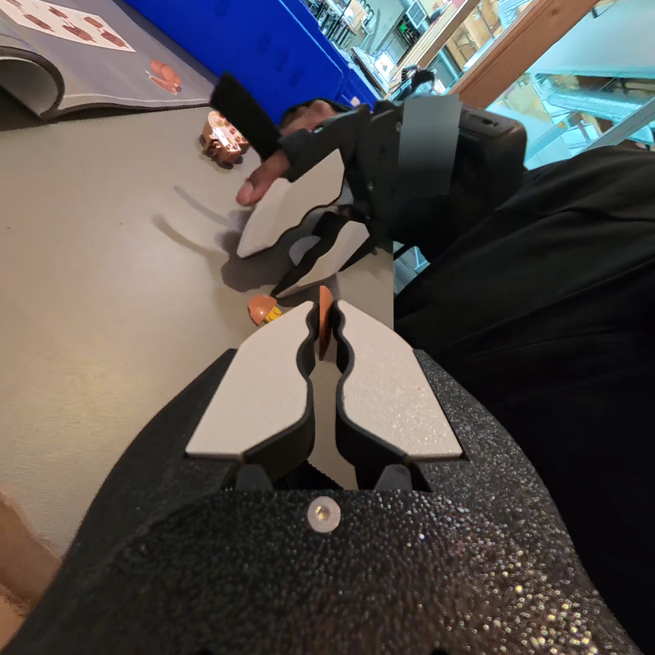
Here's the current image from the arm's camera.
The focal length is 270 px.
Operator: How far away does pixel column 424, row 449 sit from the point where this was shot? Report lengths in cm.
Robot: 6.4
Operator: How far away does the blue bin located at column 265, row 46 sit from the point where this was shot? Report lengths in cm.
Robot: 31.7
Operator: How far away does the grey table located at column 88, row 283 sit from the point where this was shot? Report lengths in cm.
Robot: 13.3
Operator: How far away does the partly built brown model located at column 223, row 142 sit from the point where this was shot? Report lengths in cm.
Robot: 24.5
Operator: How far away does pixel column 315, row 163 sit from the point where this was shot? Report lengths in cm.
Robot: 17.2
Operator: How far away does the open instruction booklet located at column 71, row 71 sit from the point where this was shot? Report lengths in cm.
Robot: 18.0
